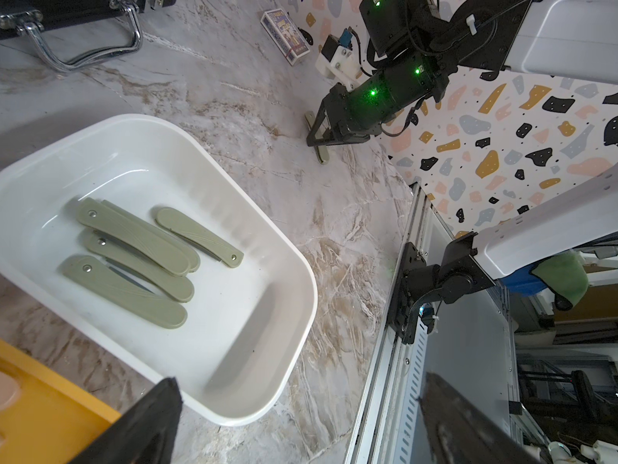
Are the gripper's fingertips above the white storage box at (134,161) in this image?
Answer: No.
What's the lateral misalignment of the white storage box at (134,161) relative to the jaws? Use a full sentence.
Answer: Measured left/right from the fingertips, the white storage box at (134,161) sits 15.8 cm left.
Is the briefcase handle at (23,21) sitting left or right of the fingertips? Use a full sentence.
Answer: In this image, the briefcase handle at (23,21) sits on the gripper's left.
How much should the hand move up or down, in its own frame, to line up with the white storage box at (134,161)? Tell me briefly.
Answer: It's 4.0 cm up in the gripper's frame.
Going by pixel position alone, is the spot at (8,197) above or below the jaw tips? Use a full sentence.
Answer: In the photo, the spot at (8,197) is above the jaw tips.
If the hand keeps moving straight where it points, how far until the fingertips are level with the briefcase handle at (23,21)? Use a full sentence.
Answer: For the fingertips to be even with the briefcase handle at (23,21), the arm must advance 20.8 cm.
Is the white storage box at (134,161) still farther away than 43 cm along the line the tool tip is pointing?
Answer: No.
